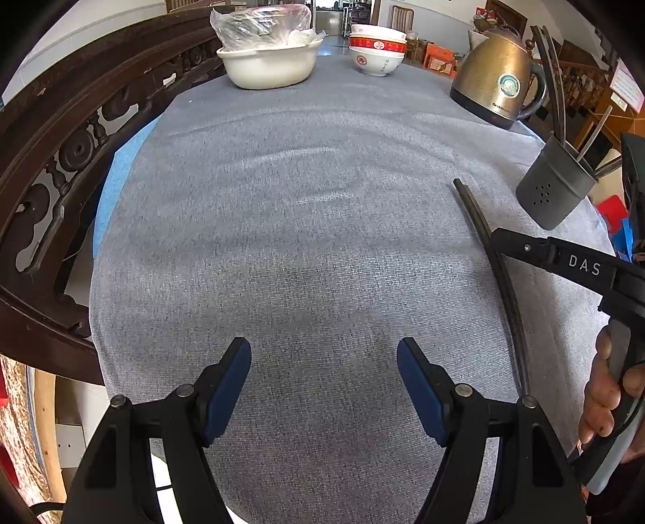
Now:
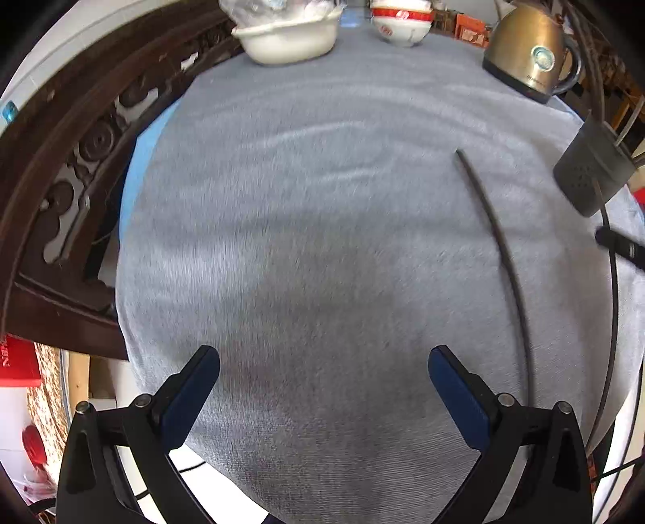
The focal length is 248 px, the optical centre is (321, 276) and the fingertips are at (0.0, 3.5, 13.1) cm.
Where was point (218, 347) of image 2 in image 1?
[199, 362]
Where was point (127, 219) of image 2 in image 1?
[102, 234]
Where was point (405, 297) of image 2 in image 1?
[382, 310]
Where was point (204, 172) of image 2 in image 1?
[182, 190]
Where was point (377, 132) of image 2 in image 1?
[351, 157]
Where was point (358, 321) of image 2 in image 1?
[340, 333]
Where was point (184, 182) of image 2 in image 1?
[162, 199]
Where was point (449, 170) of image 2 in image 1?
[417, 194]
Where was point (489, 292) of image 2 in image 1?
[460, 303]
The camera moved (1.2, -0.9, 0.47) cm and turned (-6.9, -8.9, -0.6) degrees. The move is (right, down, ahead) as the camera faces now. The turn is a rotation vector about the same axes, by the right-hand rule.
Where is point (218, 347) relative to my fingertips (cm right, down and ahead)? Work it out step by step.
In image 1: (199, 362)
Lens distortion: too large to triangulate
Depth ≈ 14.0 cm
Right of the camera ≈ -6.4 cm
Down from the camera ≈ 4.4 cm
Offset = (right, down, depth) − fingertips = (-6.4, 4.4, 14.0) − (0.0, 3.5, 13.1) = (-6.4, 0.9, 0.9) cm
Between the fingers? no
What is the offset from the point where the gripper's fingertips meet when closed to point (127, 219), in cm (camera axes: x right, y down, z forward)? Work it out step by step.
In image 1: (102, 234)
Lens distortion: too large to triangulate
Depth ≈ 19.7 cm
Right of the camera ≈ -20.6 cm
Down from the camera ≈ -6.1 cm
Offset = (right, down, depth) − fingertips = (-20.6, -6.1, 19.7) − (0.0, 3.5, 13.1) = (-20.6, -9.6, 6.6) cm
Between the fingers? no
